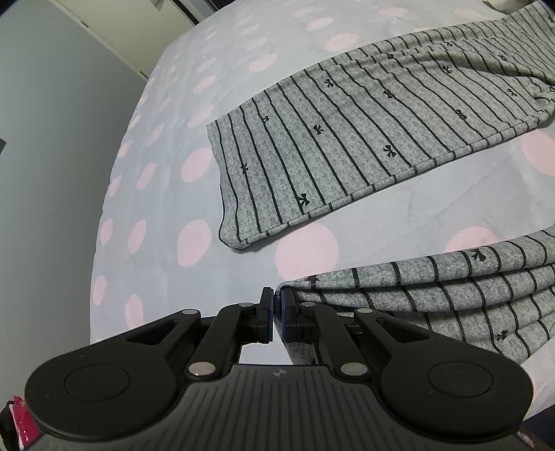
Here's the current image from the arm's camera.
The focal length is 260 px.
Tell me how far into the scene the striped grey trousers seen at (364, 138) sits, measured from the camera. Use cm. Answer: 26.3 cm
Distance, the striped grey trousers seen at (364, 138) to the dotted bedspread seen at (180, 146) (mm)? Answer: 341 mm
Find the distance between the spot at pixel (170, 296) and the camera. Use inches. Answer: 12.5 in
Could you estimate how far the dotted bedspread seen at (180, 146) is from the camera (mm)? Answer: 447 mm
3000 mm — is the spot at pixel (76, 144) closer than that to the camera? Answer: Yes
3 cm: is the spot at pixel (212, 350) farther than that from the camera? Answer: Yes
